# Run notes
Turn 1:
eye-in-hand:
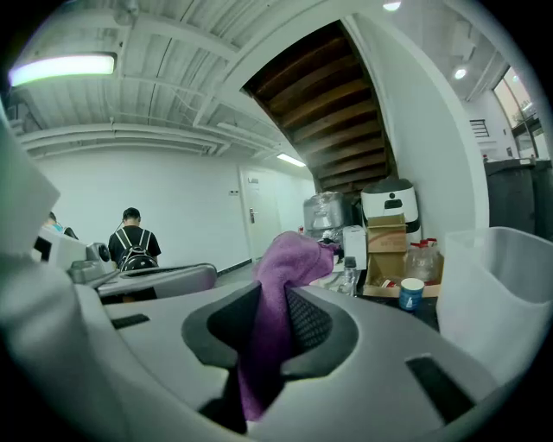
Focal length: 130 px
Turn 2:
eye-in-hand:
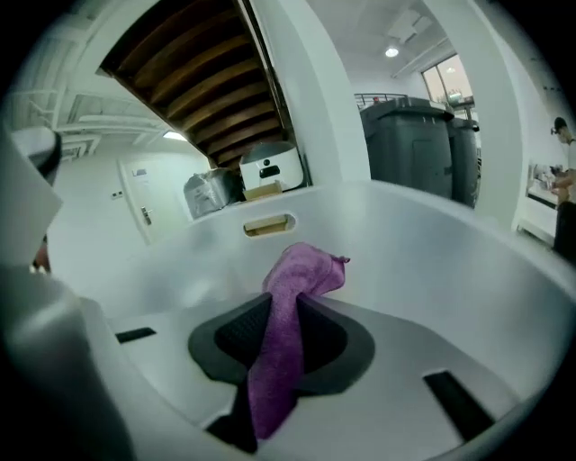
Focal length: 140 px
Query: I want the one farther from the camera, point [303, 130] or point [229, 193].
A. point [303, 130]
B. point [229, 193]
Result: B
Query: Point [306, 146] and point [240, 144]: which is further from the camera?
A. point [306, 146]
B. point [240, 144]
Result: B
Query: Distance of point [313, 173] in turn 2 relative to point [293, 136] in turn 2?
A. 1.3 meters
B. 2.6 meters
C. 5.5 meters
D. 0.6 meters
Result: A
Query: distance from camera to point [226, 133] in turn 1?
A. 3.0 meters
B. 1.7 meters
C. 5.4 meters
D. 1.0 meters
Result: B
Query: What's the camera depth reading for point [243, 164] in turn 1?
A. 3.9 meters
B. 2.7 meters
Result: B
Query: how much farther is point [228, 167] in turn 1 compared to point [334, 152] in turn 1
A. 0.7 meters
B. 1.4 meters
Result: A
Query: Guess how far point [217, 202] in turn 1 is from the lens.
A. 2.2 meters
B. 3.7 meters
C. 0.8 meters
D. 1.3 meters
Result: A
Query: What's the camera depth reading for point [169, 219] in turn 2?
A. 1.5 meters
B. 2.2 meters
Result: B
